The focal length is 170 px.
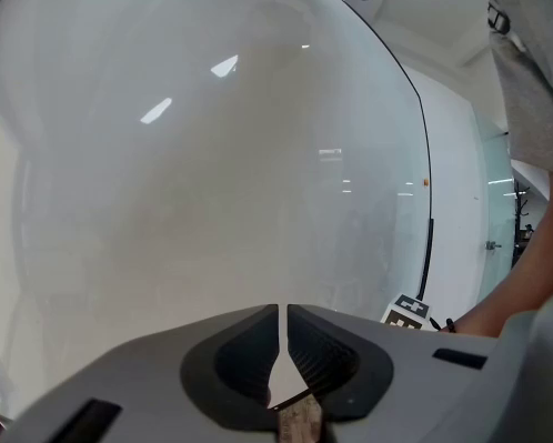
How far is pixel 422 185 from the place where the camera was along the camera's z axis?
0.440m

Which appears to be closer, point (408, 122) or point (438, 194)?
point (408, 122)

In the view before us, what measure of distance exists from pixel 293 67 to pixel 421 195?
53.9 centimetres

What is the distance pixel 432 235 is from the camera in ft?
1.696

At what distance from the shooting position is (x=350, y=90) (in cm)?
21.9

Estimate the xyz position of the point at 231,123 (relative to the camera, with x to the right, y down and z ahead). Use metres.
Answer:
(-0.040, -0.086, 0.134)

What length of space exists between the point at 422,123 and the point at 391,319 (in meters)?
0.770

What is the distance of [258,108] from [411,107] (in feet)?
2.035

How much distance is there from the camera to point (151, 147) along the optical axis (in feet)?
0.334

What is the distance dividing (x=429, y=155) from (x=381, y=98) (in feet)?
1.532

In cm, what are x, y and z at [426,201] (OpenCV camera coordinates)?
(55.9, -7.6, 48.5)

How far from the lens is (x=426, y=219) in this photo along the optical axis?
49.5 cm

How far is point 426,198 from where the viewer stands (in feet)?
1.581

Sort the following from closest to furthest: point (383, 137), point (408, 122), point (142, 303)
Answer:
point (142, 303), point (383, 137), point (408, 122)

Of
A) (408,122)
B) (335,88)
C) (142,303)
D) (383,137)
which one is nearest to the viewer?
(142,303)

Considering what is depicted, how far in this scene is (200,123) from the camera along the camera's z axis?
4.72 inches

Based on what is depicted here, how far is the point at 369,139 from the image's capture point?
245 mm

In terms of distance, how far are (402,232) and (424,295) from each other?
457 mm

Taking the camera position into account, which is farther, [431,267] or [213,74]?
[431,267]

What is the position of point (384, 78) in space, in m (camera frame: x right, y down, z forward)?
(0.270, -0.371, 0.298)

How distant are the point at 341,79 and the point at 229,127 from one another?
217 millimetres

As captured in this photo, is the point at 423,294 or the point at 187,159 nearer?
the point at 187,159

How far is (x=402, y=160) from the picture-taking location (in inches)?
13.03
